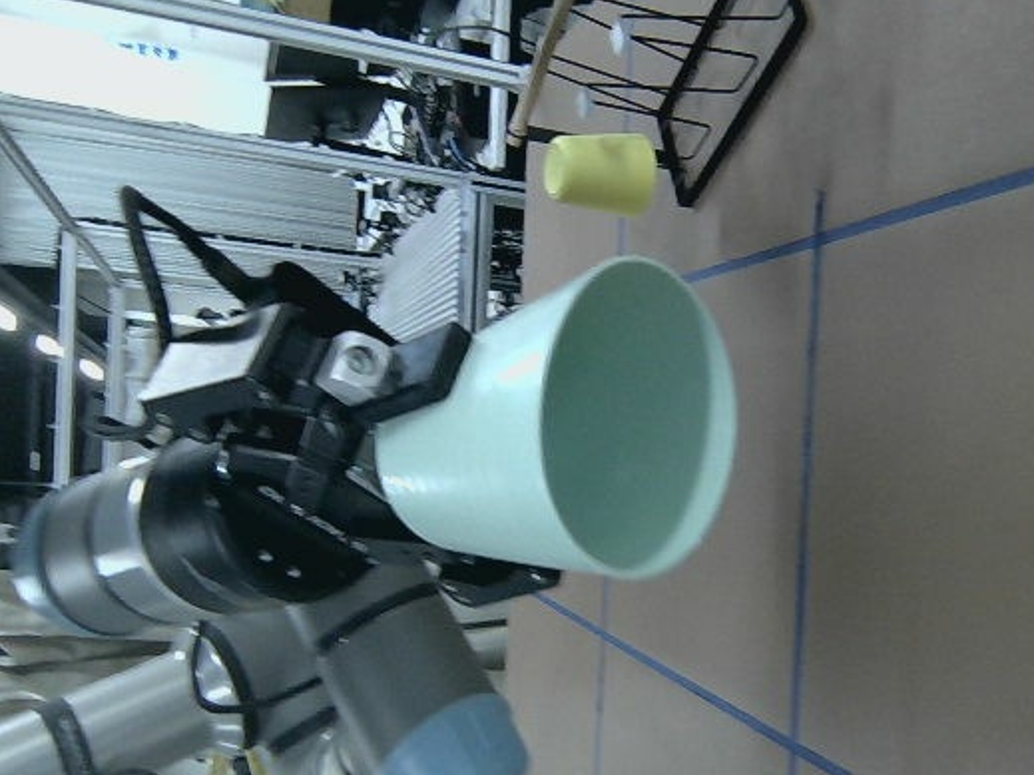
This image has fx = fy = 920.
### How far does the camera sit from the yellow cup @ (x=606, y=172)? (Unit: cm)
The yellow cup @ (x=606, y=172) sits about 82.1 centimetres away.

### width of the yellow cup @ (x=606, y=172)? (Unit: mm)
It measures about 62 millimetres.

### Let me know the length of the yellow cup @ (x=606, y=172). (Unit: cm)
Around 10.1 centimetres long.

